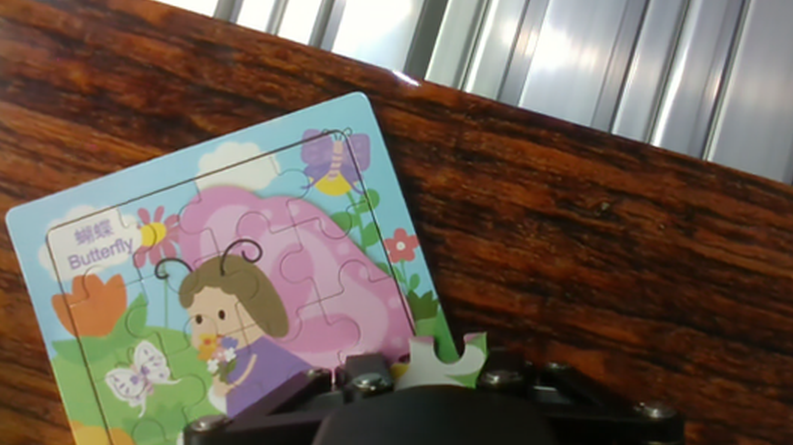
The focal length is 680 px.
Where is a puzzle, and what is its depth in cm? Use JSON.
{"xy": [223, 265], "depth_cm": 26.5}
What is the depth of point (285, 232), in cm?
26.7
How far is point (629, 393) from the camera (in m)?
0.270
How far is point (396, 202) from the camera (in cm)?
26.9
